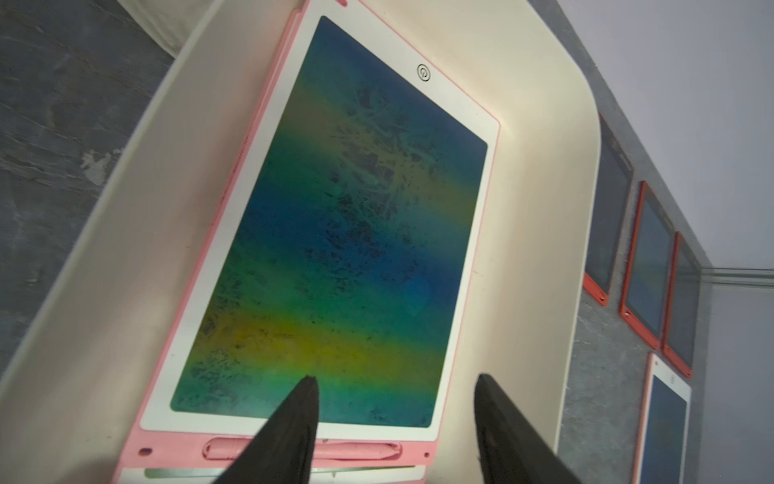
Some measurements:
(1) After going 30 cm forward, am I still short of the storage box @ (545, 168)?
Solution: No.
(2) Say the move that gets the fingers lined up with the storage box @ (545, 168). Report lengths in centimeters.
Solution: 14 cm right, 3 cm up.
